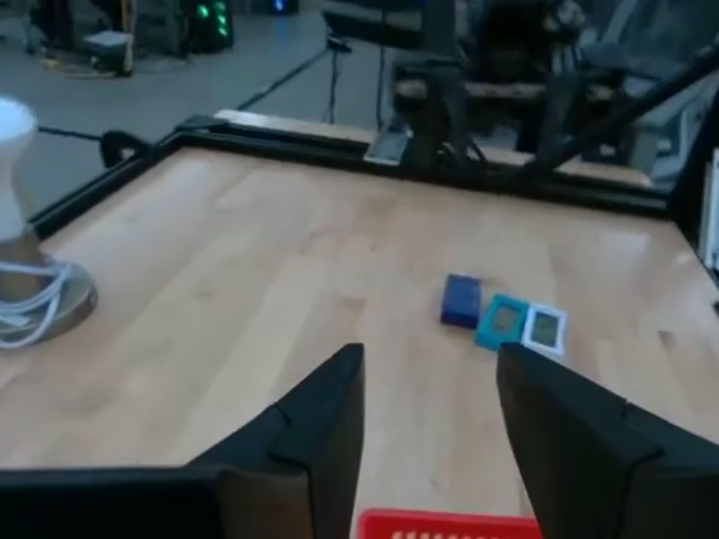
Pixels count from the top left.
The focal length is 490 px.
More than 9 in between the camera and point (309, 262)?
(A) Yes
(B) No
(A)
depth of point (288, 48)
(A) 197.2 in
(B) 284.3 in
(A)
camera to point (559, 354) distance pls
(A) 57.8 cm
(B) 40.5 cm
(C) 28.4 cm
(B)
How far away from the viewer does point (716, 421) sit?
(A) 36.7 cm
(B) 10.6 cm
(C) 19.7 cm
(A)
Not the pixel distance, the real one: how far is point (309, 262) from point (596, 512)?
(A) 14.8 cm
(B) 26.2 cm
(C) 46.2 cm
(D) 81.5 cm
(C)
